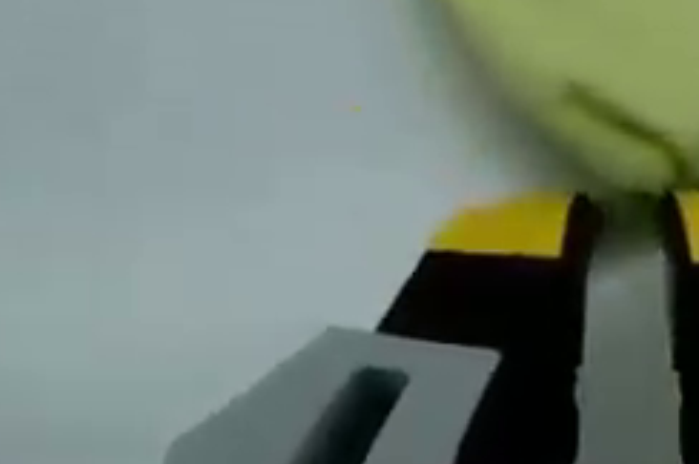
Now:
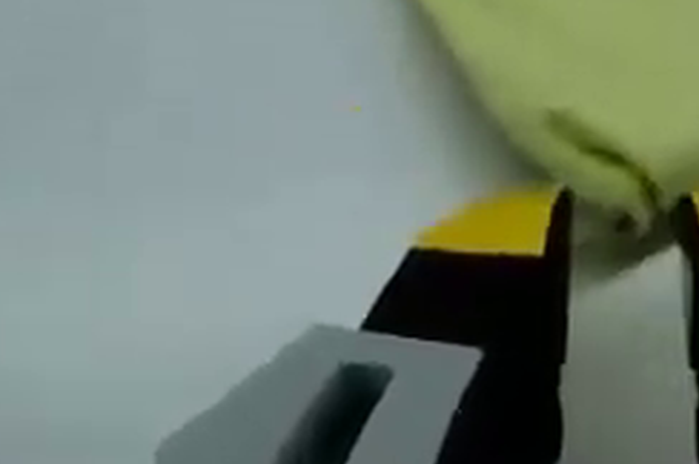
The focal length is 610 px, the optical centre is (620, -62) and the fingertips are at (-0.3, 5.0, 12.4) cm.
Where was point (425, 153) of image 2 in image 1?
[440, 135]
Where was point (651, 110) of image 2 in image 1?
[677, 78]
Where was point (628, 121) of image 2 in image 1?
[653, 92]
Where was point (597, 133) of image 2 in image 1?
[621, 106]
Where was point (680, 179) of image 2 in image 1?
out of view
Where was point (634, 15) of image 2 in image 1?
out of view
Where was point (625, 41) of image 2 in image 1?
[651, 0]
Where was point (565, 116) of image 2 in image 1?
[587, 89]
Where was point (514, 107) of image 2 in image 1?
[533, 82]
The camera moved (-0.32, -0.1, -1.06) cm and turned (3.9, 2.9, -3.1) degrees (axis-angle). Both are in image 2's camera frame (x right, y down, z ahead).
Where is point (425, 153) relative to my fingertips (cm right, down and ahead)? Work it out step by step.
Same point in image 1: (440, 135)
Lens distortion: too large to triangulate
Depth ~ 13.5 cm
Right of the camera ~ -4.7 cm
Down from the camera ~ 5.2 cm
From the fingertips = (right, down, depth) - fingertips = (-4.7, 5.2, 13.5) - (-0.3, 5.0, 12.4) = (-4.4, 0.2, 1.1) cm
Between the fingers? maybe
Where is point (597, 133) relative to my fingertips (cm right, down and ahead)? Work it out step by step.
Same point in image 1: (621, 106)
Lens distortion: small
Without the rotation = (621, 106) rotated by (-3.9, -2.9, 3.1) degrees = (579, 151)
Disparity in x = 579 - 597 = -18 px
Pixels from centre = 579 - 620 = -41 px
Depth = (focal length * move right - pixels from centre * move ahead) / disparity = (610 * (-0.32) - (-41) * (-1.06)) / (-18) = (-195.2 - 43.46) / (-18) = -238.66 / (-18) = 13.3 cm
Right of the camera ~ -0.5 cm
Down from the camera ~ 4.4 cm
From the fingertips = (right, down, depth) - fingertips = (-0.5, 4.4, 13.3) - (-0.3, 5.0, 12.4) = (-0.2, -0.6, 0.9) cm
Between the fingers? maybe
